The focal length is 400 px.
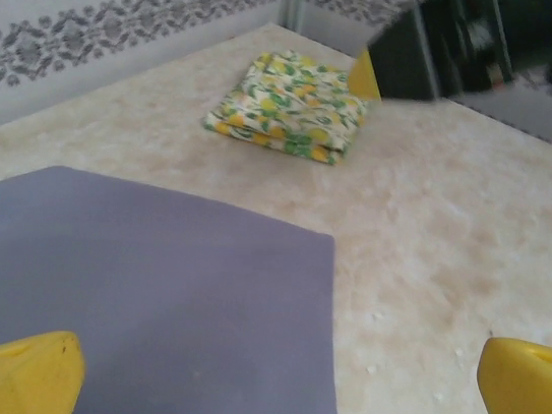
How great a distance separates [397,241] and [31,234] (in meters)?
0.366

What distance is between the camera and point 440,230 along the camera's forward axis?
440 mm

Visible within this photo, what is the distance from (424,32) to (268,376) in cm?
26.1

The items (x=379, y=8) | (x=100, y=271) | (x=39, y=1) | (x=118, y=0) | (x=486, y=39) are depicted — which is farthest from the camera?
(x=379, y=8)

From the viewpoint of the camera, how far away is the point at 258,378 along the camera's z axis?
0.305m

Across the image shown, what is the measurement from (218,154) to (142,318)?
0.230 meters

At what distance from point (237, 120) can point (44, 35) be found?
0.852 ft

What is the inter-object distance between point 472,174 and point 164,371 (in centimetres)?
43.7

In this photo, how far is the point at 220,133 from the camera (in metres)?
0.523

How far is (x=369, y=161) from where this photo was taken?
0.516 meters

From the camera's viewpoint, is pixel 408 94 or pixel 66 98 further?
pixel 66 98

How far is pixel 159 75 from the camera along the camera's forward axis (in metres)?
0.613

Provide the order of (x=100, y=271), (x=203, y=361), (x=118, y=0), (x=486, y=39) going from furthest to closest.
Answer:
(x=118, y=0), (x=100, y=271), (x=203, y=361), (x=486, y=39)

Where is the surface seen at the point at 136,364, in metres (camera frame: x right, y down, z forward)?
(-0.107, 0.121, 0.304)

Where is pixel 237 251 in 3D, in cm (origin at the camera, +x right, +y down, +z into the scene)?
(-3.8, 4.4, 39.1)

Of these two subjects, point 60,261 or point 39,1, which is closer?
point 60,261

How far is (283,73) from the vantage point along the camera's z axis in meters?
0.597

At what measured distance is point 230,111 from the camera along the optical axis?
51.1 centimetres

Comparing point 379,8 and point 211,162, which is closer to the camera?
point 211,162

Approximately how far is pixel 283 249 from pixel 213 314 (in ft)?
0.317

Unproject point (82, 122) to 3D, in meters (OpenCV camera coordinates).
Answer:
(-0.247, -0.108, 0.510)

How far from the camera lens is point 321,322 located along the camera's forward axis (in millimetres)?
345

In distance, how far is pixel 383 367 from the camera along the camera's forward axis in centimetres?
32.1
